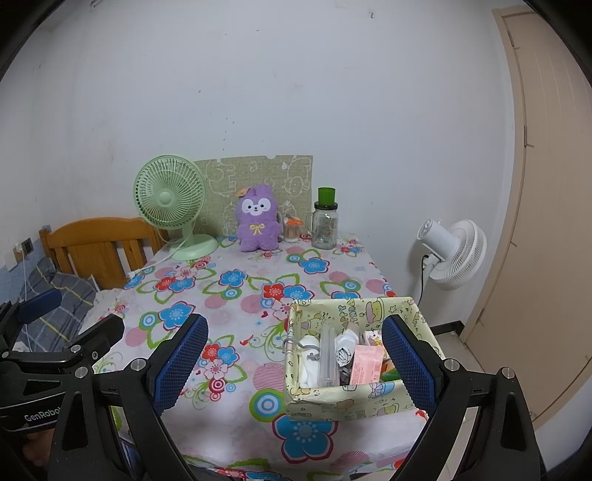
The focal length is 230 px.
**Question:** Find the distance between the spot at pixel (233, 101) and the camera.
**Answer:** About 24.6 inches

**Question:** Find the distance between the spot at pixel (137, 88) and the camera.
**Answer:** About 21.1 inches

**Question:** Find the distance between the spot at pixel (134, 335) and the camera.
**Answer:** About 14.4 inches

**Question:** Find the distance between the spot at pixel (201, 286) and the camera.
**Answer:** About 21.2 inches

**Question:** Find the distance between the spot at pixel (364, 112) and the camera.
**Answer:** About 26.0 inches

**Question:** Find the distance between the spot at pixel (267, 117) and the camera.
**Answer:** About 26.0 inches

